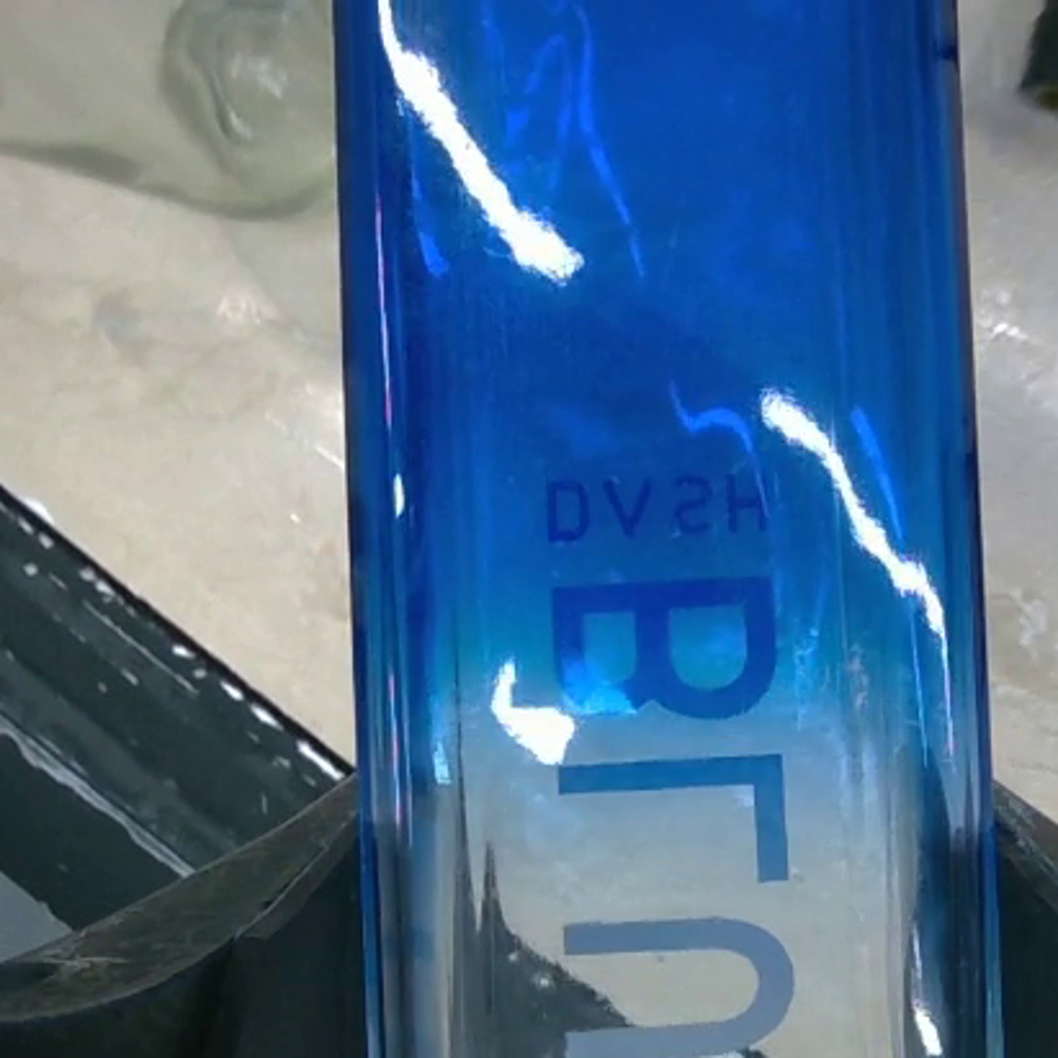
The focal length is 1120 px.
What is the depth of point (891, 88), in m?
0.106
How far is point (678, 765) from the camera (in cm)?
10.4
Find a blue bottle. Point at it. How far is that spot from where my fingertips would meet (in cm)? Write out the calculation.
Where the fingertips would meet: at (678, 831), depth: about 14.8 cm
Blue bottle: at (660, 451), depth: about 10.4 cm
Ahead = object depth - fingertip depth = 10.4 - 14.8 = -4.4 cm
Right of the fingertips: about -0.1 cm
Down from the fingertips: about -4.3 cm
Straight-line distance = sqrt(ahead^2 + right^2 + down^2) = sqrt((-4.4)^2 + (-0.1)^2 + (-4.3)^2) = 6.2 cm
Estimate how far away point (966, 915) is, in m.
0.106
